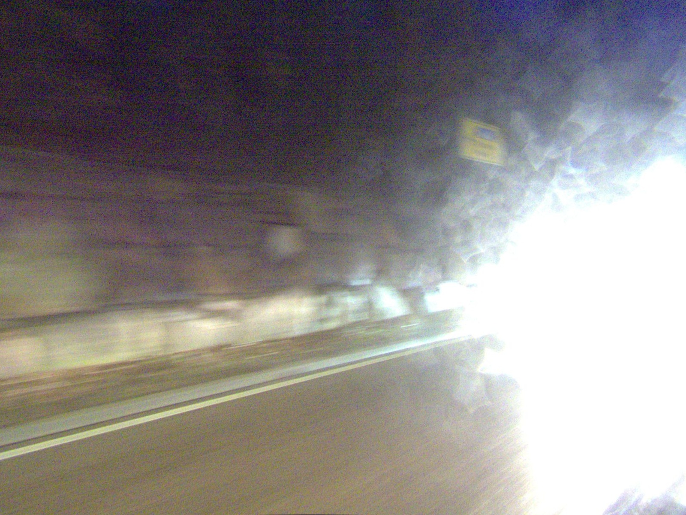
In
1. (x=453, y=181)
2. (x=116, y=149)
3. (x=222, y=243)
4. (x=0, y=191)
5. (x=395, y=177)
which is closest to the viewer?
(x=0, y=191)

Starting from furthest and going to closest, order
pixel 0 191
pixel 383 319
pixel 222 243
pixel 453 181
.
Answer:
1. pixel 453 181
2. pixel 383 319
3. pixel 222 243
4. pixel 0 191

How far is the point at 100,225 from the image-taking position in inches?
190

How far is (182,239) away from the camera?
18.5 feet

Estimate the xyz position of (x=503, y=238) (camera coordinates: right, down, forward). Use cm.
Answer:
(431, -49, 1185)

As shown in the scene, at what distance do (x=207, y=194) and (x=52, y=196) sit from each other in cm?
190

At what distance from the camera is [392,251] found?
28.0 feet

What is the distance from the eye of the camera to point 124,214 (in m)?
5.00

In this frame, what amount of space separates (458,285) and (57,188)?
8.00 m

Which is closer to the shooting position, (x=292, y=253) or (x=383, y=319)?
(x=292, y=253)

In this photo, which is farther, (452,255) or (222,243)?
(452,255)

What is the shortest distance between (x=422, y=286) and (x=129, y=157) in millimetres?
6575

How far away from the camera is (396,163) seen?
14.6 meters

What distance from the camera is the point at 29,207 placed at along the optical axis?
4.35 m

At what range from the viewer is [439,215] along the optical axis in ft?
32.9

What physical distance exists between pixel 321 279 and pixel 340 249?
666mm

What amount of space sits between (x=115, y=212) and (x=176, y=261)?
0.94 m

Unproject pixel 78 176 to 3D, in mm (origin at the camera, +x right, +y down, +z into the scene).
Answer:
(-3048, -900, 4688)

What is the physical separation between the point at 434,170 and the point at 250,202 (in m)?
12.4

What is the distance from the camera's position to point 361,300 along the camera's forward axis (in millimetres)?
7797

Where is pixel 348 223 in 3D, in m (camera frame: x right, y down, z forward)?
(0.10, -0.59, 7.69)

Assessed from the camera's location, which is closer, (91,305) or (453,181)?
(91,305)

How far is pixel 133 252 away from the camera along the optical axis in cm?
505
